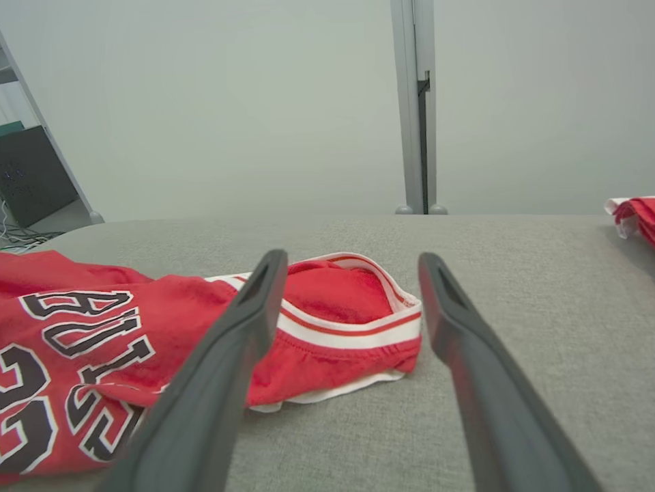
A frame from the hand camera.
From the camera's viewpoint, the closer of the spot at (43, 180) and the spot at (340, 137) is the spot at (340, 137).
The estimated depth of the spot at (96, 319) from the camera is 20.0 centimetres.
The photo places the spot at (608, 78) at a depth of 46.7 centimetres.
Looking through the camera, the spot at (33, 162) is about 184.2 centimetres away.
